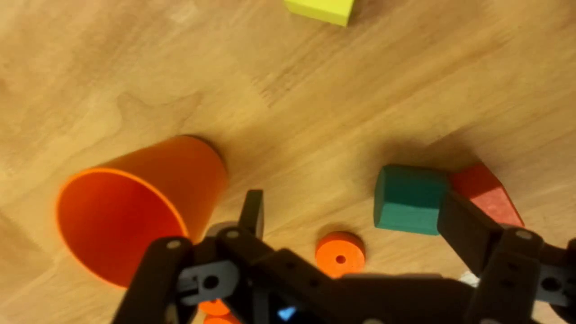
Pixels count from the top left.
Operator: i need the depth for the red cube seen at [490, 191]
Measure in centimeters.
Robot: 17.8
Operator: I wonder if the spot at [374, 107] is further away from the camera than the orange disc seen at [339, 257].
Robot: no
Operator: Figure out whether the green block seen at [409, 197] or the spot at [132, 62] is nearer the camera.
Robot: green block seen at [409, 197]
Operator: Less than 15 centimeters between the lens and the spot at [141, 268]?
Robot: yes
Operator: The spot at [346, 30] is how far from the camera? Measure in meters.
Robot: 0.192
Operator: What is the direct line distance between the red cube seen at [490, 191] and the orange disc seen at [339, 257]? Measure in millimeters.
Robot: 114
